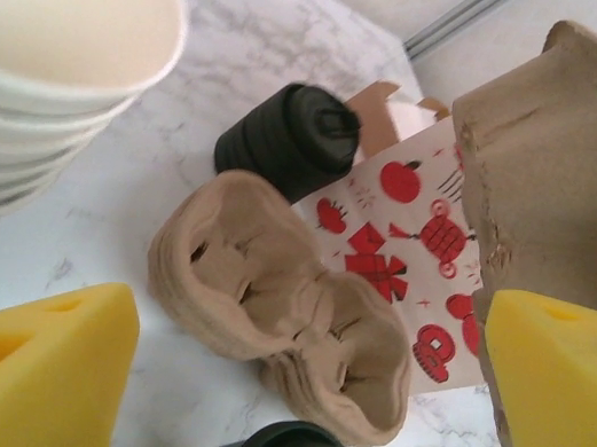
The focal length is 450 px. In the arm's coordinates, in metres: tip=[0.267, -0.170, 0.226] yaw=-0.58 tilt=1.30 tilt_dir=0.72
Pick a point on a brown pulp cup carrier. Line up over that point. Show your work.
Brown pulp cup carrier: at (574, 150)
Where the gripper would land: (1, 423)
Error right in the picture: about 0.065 m
Error up in the picture: about 0.056 m
Picture right, in the arm's axes = (cos(yaw), sin(yaw)) = (cos(-0.58), sin(-0.58)) = (0.836, -0.548)
Picture up, in the arm's axes = (-sin(yaw), cos(yaw)) = (0.548, 0.836)
Move = error right * picture right + error up * picture up = 0.065 * (0.836, -0.548) + 0.056 * (0.548, 0.836) = (0.085, 0.011) m
Goal = tip + move = (0.267, -0.170) + (0.085, 0.011) = (0.352, -0.159) m
Distance to move = sqrt(0.085^2 + 0.011^2) = 0.086 m
Lined up before moving (within 0.02 m)? 0.086 >= 0.02, so no
